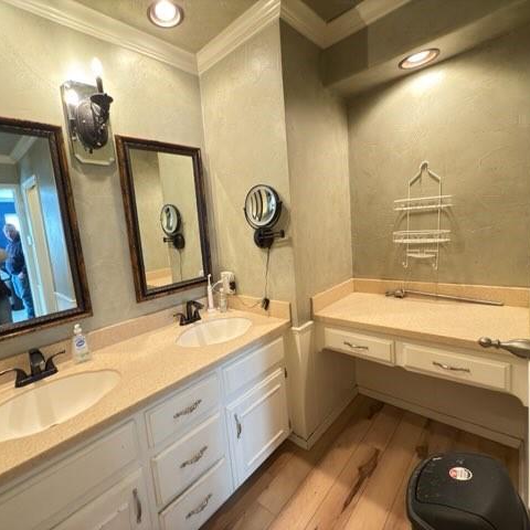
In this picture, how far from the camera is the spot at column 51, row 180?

It's roughly 1532 mm from the lens.

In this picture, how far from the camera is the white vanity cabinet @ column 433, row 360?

It's roughly 1584 mm from the lens.

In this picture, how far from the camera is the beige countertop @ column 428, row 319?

It's roughly 1713 mm from the lens.

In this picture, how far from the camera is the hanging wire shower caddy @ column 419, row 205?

It's roughly 1992 mm from the lens.

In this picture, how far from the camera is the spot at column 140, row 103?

It's roughly 1814 mm from the lens.

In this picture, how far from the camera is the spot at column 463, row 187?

It's roughly 1838 mm from the lens.

